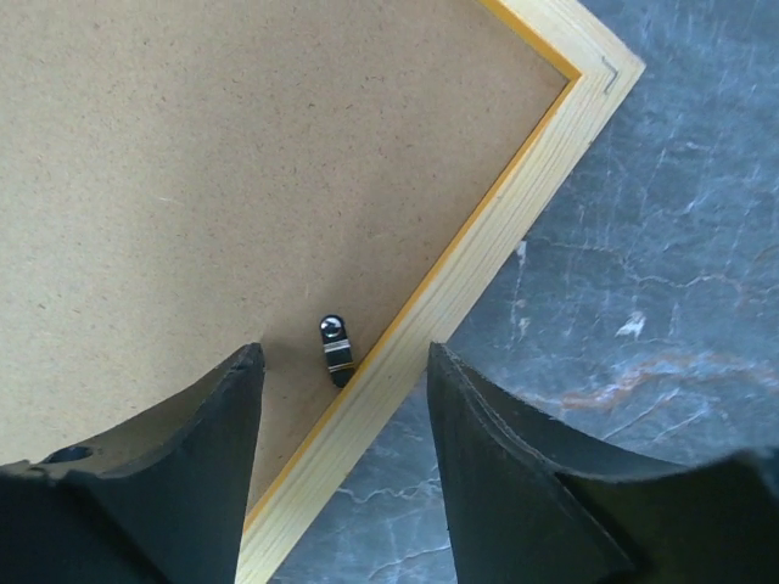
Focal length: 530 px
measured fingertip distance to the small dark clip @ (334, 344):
0.5 inches
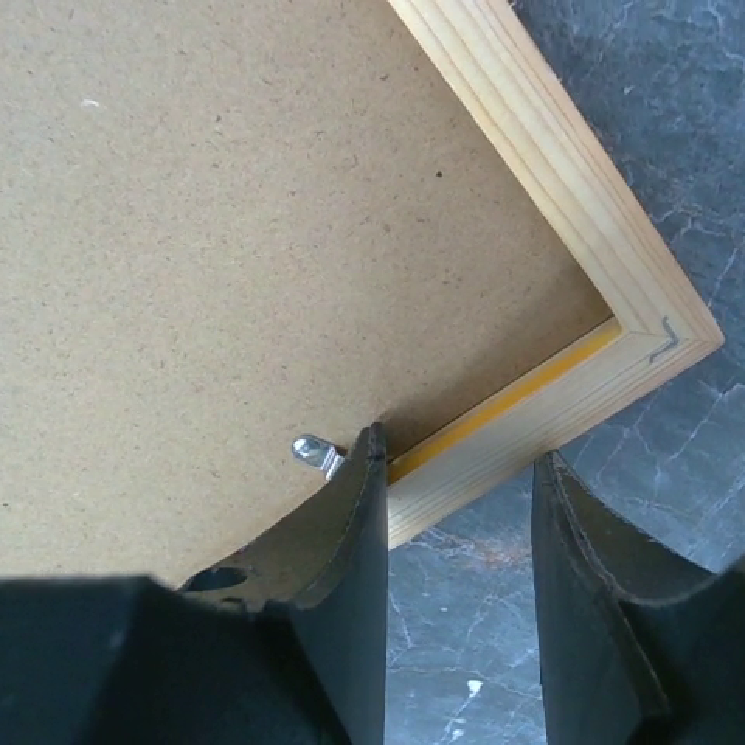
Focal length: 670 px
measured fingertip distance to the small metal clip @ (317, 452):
1.6 inches
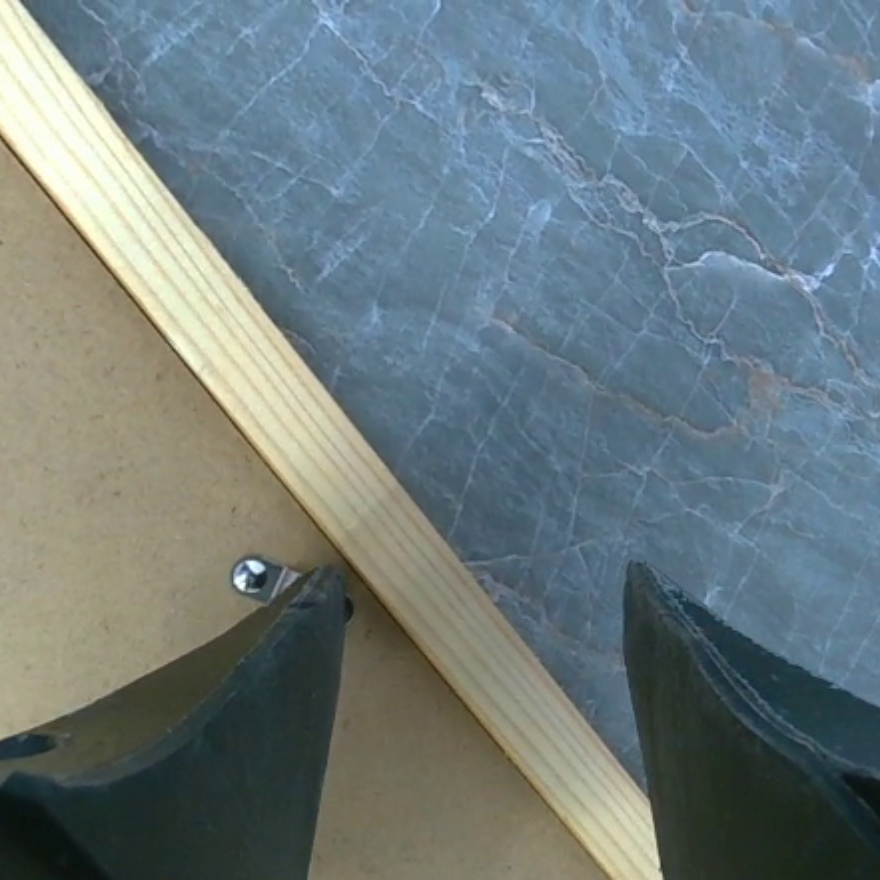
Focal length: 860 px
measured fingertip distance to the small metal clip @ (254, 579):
1.6 inches
